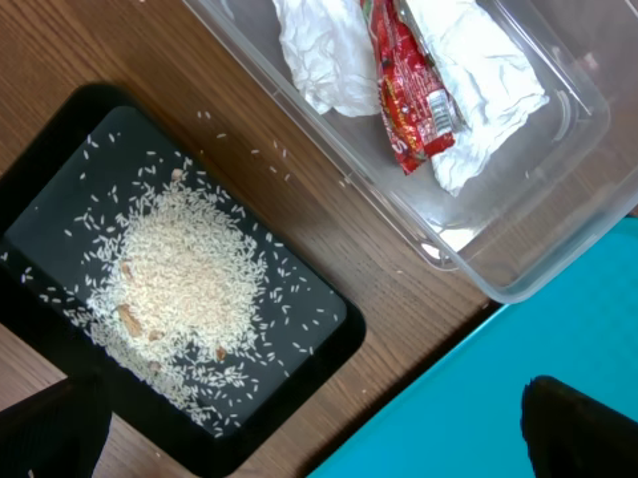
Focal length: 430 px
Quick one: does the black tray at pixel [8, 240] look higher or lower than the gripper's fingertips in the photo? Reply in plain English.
The black tray at pixel [8, 240] is higher in the photo.
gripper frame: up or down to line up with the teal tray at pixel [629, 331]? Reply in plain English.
In the tool frame, pointing straight at the teal tray at pixel [629, 331] requires the gripper to move down.
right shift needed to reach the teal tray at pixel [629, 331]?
Yes
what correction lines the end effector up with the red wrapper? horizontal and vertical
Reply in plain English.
The move is 2.9 inches to the right and 0.6 inches up.
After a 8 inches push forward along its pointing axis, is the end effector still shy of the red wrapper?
Yes
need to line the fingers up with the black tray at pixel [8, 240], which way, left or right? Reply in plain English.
For the black tray at pixel [8, 240], it's left.
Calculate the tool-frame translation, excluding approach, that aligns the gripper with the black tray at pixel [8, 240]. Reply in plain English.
The sideways and vertical offset from the gripper's axis to the black tray at pixel [8, 240] is 9.7 inches to the left and 3.1 inches down.
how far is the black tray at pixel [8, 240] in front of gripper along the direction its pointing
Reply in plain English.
Around 9.2 inches forward.
